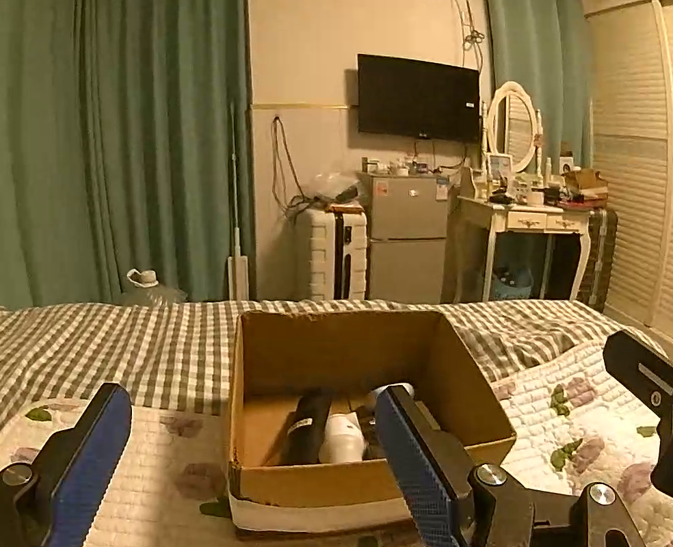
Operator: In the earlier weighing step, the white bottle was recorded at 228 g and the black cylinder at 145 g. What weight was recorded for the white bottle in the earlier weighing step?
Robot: 228 g.
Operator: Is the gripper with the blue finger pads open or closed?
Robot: The gripper is open.
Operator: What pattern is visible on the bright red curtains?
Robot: The curtains are teal green and appear plain.
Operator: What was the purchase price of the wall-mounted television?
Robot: This cannot be determined from the photo.
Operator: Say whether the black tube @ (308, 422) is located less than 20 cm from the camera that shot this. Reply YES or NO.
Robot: NO
